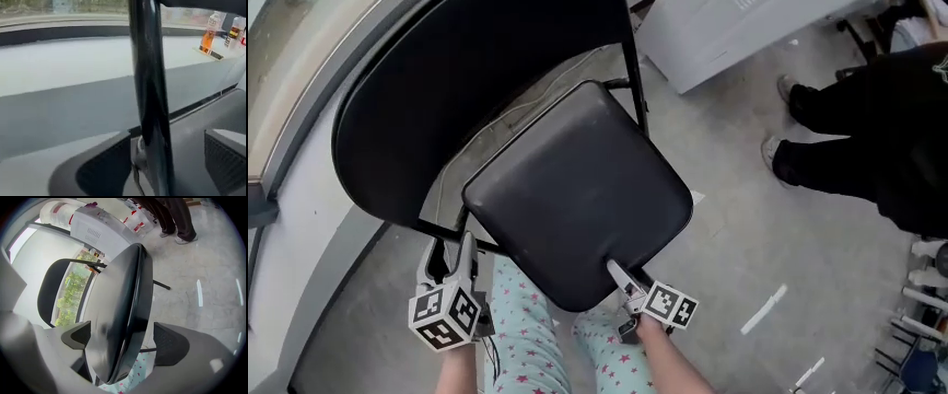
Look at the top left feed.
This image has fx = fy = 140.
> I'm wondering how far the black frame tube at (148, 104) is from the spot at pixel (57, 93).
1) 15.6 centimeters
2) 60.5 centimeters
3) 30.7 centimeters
3
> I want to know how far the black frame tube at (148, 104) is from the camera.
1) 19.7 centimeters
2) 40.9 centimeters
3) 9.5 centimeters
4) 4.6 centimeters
3
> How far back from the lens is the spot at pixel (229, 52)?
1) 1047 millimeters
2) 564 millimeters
2
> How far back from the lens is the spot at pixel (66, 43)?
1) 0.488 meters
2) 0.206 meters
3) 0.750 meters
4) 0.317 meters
1
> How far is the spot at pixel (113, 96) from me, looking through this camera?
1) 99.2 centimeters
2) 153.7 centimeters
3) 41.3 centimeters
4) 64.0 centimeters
3
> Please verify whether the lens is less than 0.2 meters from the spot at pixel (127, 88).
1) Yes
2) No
2
